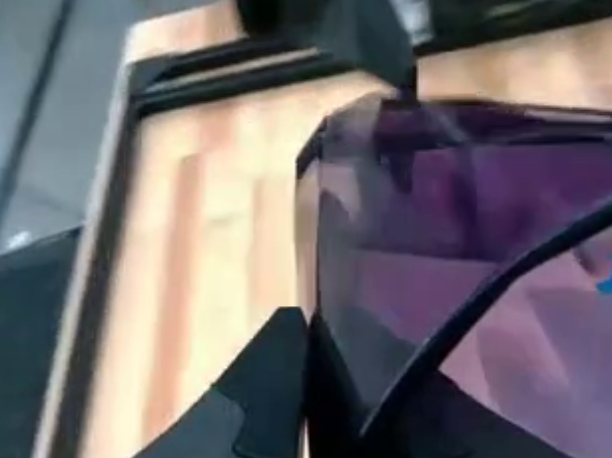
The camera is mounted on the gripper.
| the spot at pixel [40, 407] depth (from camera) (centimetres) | 81.0 |
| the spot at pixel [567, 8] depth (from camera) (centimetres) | 65.6 |
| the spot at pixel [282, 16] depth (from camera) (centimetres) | 24.8 |
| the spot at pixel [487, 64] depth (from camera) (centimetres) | 66.3 |
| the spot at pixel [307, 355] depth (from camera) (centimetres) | 8.6 |
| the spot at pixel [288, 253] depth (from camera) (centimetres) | 59.2 |
